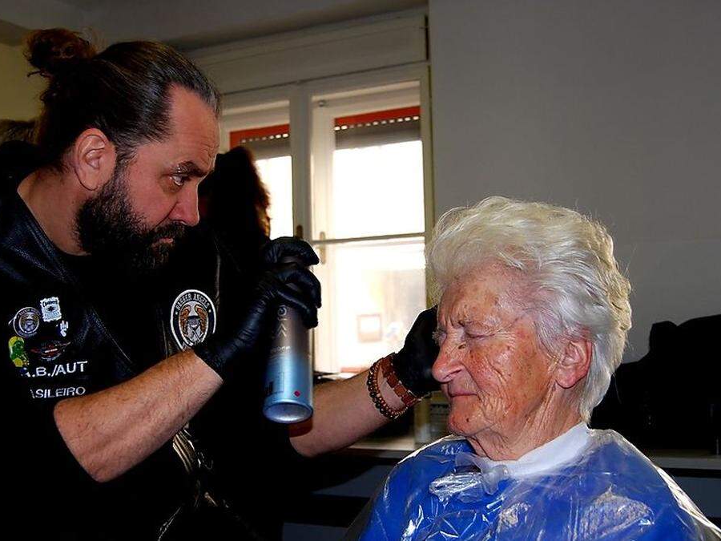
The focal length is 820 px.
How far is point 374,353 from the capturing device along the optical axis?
4.39m

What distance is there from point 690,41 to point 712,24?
0.10 metres

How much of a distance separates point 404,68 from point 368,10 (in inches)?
13.7

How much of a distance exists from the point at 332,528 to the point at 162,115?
8.87 ft

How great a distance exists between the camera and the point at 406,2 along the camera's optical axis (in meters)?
4.03

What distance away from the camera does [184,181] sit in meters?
1.58

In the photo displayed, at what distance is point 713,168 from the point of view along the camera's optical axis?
3.37 metres

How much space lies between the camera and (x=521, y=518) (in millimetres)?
1295

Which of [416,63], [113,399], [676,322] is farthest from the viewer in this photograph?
[416,63]

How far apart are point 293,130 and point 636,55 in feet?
5.90

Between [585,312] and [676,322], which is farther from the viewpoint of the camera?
[676,322]

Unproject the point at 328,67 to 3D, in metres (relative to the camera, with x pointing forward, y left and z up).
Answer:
(4.33, 0.17, 1.07)

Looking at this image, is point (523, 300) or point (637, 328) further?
point (637, 328)

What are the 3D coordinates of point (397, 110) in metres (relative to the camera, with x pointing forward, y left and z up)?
(4.39, -0.20, 0.86)

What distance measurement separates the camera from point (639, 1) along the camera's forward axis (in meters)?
3.53

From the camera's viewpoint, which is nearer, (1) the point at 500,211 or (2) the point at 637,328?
(1) the point at 500,211

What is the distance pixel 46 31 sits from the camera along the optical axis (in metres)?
1.77

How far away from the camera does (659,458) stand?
2.70m

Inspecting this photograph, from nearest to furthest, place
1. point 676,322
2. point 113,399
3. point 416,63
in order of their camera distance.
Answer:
point 113,399 < point 676,322 < point 416,63

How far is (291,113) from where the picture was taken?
4.43 metres

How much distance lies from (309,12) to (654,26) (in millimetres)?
1687

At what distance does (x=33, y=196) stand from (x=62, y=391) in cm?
40

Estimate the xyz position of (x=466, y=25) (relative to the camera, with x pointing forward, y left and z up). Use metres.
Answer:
(3.86, -0.50, 1.15)
